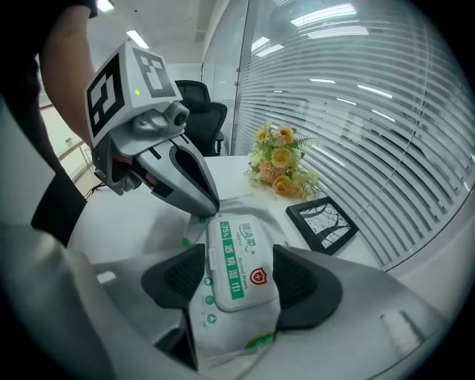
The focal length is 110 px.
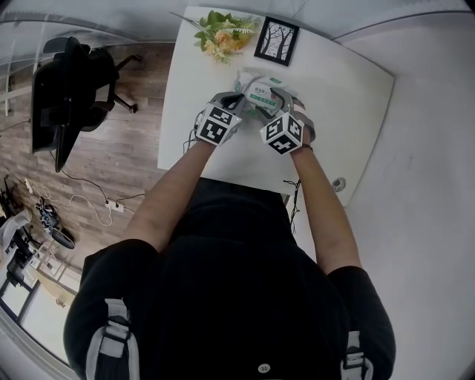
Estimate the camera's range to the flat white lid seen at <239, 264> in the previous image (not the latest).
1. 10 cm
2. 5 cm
1. 10 cm

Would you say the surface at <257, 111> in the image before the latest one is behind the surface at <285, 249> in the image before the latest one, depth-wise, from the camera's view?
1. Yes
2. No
1. Yes

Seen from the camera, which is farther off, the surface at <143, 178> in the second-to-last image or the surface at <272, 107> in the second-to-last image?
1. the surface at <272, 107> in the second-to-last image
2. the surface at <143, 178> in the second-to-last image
1. the surface at <272, 107> in the second-to-last image

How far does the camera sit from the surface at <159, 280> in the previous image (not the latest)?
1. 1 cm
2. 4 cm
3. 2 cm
2. 4 cm

